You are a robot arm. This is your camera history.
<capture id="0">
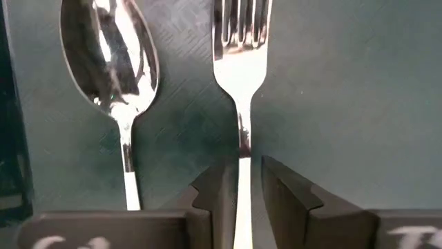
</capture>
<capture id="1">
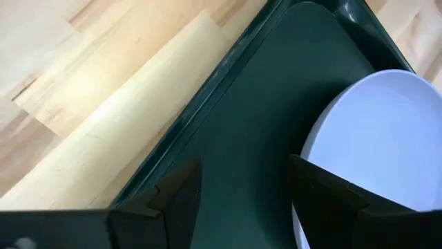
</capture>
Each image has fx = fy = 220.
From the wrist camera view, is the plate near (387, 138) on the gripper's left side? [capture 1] No
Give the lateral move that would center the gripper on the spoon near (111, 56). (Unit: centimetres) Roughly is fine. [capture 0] Estimate: 6 centimeters to the left.
